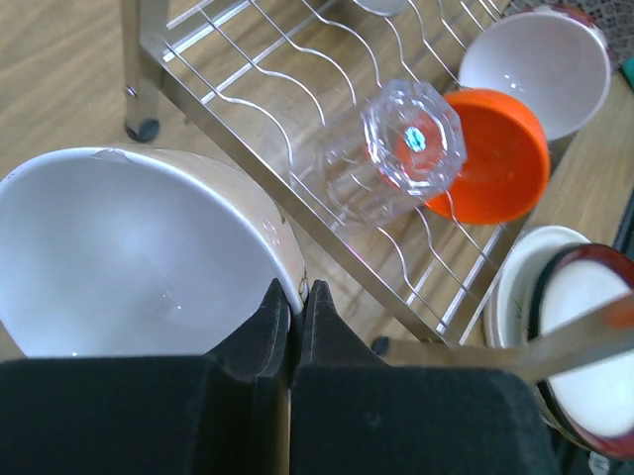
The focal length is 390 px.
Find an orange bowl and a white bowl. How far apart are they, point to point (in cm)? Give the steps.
Orange bowl: pixel (500, 183), depth ~ 30.7 cm
White bowl: pixel (540, 58), depth ~ 32.2 cm
Difference in the image plane ~ 11.5 cm
Depth difference = 32.2 - 30.7 = 1.5 cm
Straight-line distance = sqrt(difference in the image plane**2 + depth difference**2) = sqrt(11.5**2 + 1.5**2) = 11.6 cm
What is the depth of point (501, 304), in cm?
36.7
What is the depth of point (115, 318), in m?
0.158
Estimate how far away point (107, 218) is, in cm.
14.3
